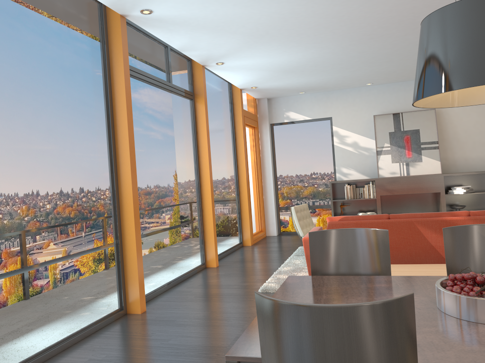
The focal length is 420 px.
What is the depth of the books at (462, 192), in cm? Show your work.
Endpoints: (448, 192), (474, 191)
Physical size: about 50.2 cm
Size in pixels = sqrt((474 - 448)^2 + (192 - 191)^2) = 26 px
Distance from the camera = focal length * physical size / size in pixels = 420 * 50.2 / 26 = 810.9 cm
